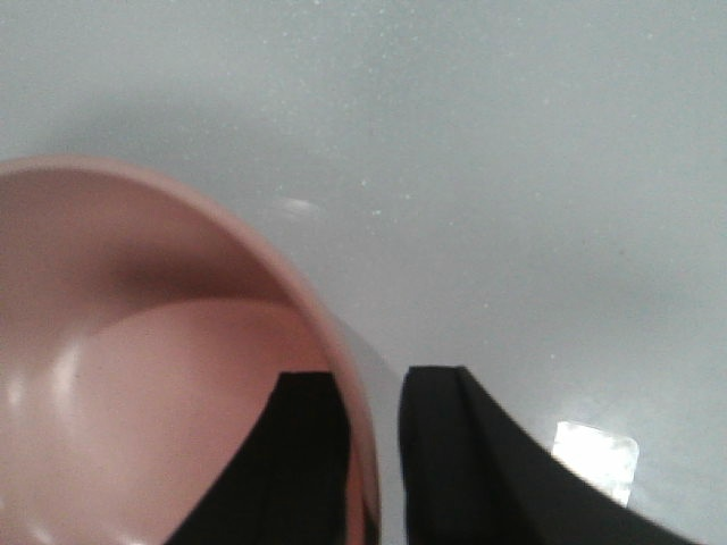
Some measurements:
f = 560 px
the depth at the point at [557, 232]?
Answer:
156 millimeters
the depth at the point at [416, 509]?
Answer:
83 millimeters
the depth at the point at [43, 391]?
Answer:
160 millimeters
